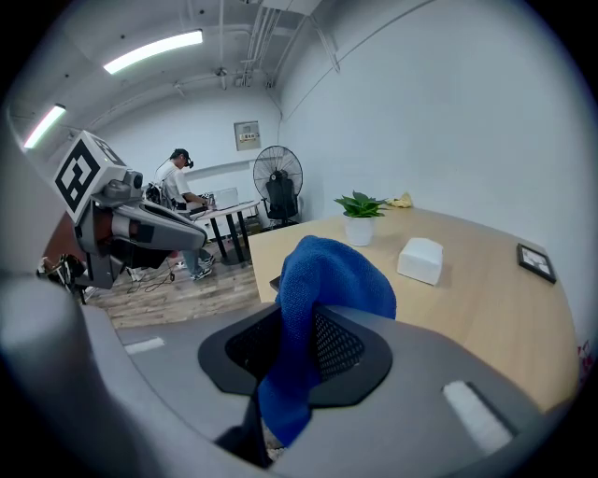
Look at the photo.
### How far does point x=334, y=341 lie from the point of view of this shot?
7.1 cm

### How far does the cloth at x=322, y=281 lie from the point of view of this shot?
10.2 cm

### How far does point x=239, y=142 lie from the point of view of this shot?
230.4 cm

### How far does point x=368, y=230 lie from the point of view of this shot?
38.7 cm

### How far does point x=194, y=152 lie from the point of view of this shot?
201.5 cm

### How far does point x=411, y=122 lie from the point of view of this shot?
60.5 cm

